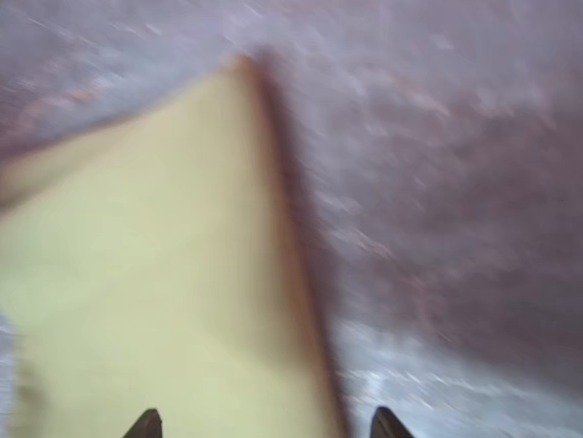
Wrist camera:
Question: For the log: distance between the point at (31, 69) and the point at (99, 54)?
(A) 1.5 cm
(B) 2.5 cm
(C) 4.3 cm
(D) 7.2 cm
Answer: D

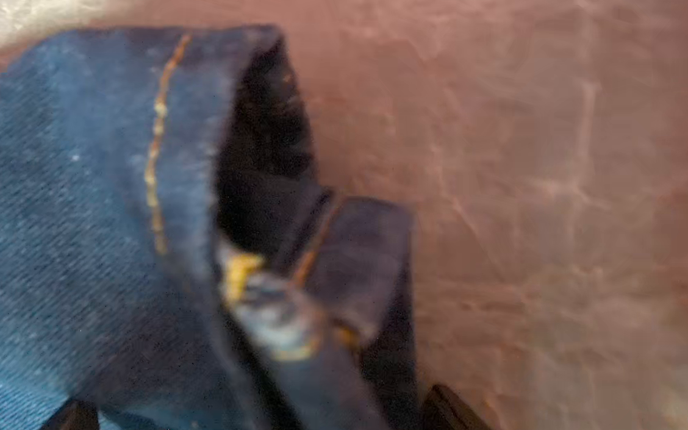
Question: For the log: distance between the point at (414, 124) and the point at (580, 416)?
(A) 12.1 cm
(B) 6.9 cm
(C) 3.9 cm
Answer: B

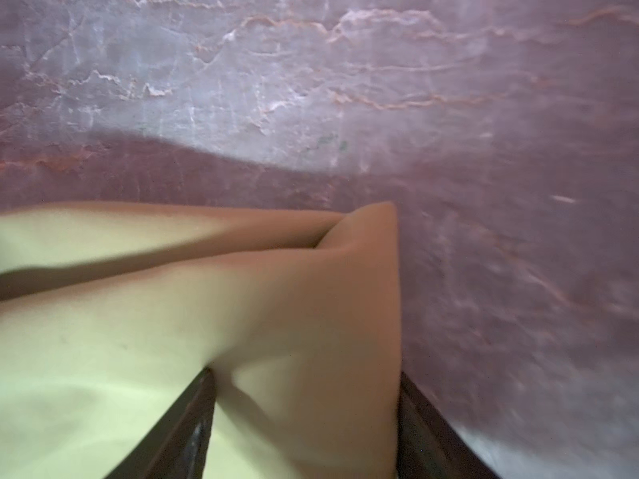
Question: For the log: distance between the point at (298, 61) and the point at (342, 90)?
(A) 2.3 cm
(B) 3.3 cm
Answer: A

